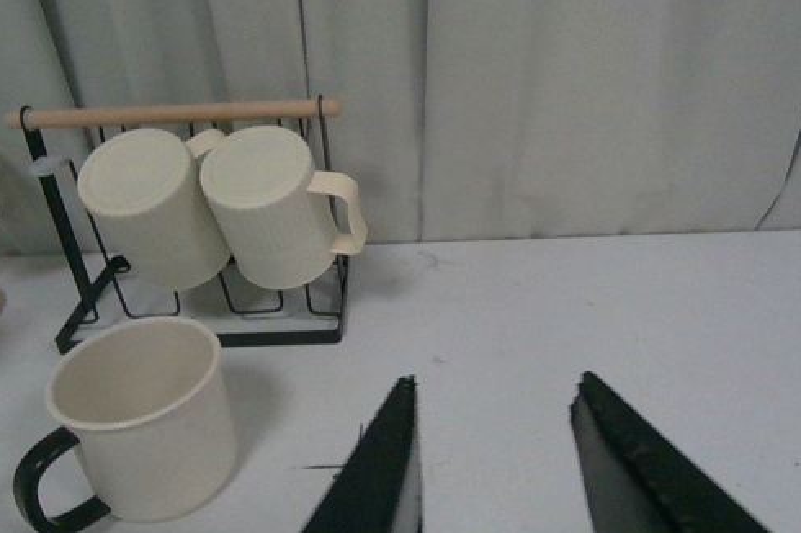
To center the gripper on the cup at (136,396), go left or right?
left

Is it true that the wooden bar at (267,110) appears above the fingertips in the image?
yes

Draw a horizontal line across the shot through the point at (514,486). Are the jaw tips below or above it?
above

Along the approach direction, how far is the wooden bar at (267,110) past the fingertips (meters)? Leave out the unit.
0.390

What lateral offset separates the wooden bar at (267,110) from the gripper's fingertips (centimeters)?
11.8 left

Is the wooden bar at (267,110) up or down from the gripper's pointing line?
down

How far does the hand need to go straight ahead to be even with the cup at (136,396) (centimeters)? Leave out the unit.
23.3

